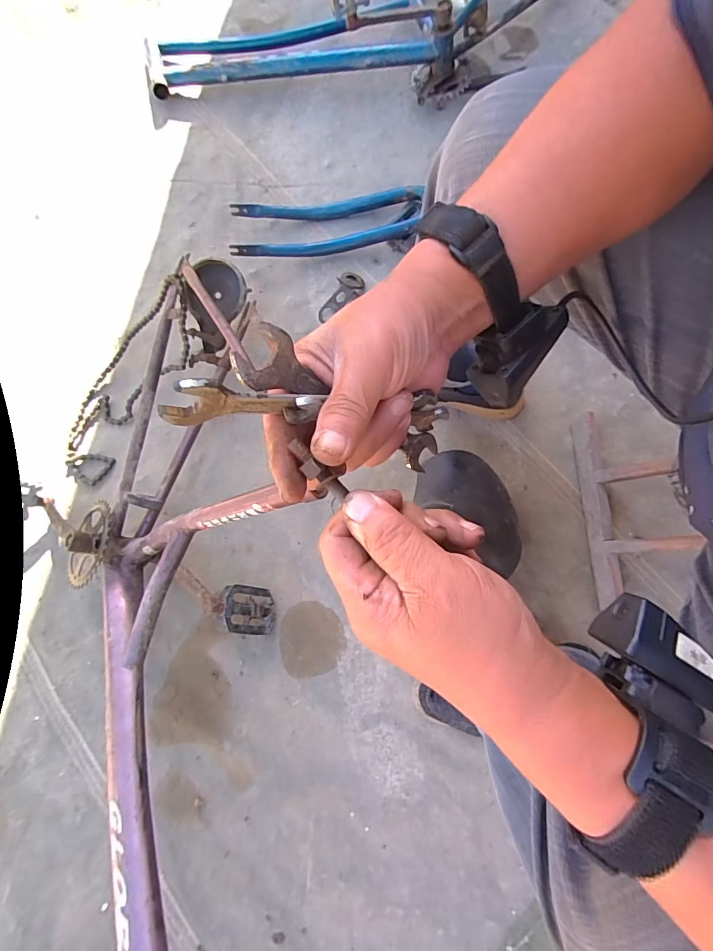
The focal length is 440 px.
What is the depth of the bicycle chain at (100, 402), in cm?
74.6
